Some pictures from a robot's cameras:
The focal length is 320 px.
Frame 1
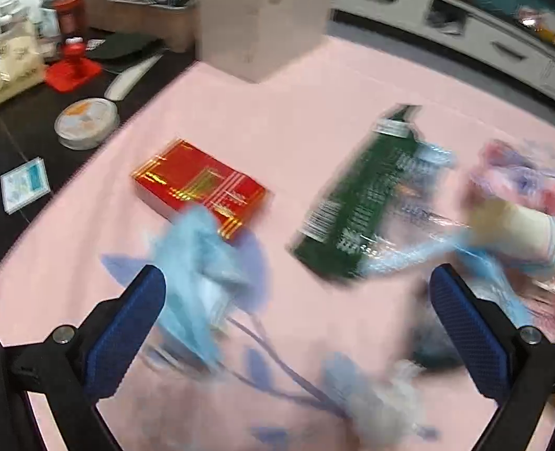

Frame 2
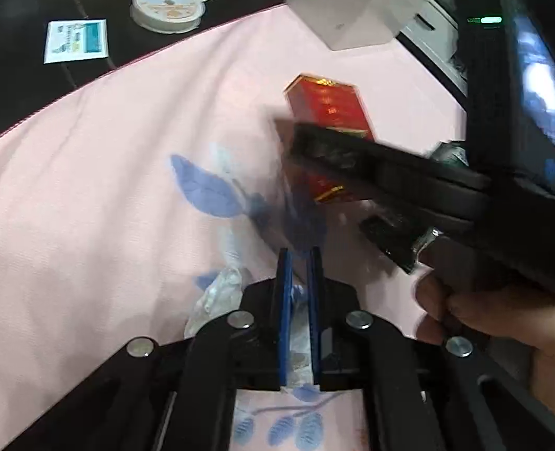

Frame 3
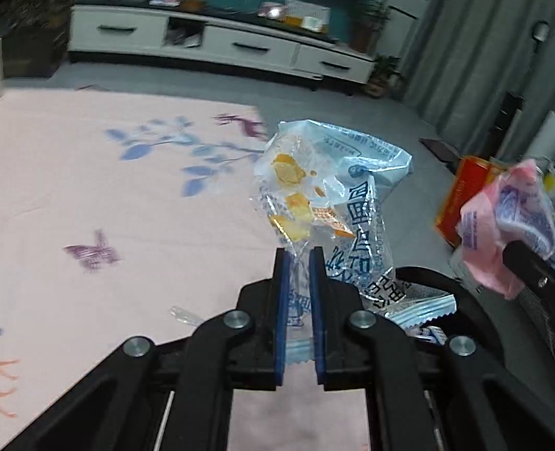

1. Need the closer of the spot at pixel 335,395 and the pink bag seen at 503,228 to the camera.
the pink bag seen at 503,228
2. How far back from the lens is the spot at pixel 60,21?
1.330m
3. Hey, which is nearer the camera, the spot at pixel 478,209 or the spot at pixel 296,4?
the spot at pixel 478,209
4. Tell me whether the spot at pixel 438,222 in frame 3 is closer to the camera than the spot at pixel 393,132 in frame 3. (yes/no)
yes
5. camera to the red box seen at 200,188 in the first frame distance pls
0.230m
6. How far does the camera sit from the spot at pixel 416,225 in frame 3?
1.266m
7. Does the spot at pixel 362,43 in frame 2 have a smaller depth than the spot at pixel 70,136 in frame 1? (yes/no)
no
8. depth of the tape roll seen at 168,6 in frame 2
0.223m
